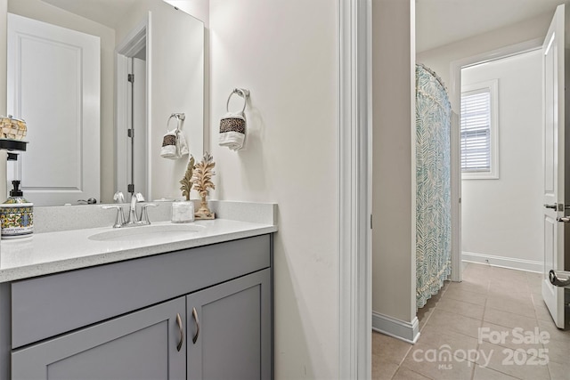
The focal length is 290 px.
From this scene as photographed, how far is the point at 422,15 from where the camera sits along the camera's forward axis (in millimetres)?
2754

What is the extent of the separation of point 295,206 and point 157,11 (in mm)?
1273

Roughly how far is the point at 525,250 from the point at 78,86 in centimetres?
446

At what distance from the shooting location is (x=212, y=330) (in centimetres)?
108

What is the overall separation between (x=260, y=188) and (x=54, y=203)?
2.84 feet

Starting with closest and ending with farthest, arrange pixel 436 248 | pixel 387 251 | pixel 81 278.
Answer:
1. pixel 81 278
2. pixel 387 251
3. pixel 436 248

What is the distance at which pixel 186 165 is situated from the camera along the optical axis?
1.67 m

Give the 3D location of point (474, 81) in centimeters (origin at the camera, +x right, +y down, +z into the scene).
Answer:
(249, -143, 381)

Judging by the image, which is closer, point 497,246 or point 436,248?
point 436,248

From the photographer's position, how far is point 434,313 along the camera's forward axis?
2283 millimetres

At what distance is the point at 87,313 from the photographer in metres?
0.78

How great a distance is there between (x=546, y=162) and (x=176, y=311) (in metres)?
2.87

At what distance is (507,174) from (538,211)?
0.52 m

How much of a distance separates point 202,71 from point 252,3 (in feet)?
1.55

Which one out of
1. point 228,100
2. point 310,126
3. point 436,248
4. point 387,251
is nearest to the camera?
point 310,126

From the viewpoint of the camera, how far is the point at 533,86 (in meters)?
3.39

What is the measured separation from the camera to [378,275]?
6.73 feet

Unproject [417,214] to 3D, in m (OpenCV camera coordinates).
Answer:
(0.98, 0.18, 2.14)

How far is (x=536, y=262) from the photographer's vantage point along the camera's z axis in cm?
334

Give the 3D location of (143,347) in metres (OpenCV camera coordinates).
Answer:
(-0.44, 0.49, 0.90)

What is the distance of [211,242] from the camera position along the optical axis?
1.07m

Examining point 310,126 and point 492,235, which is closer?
point 310,126
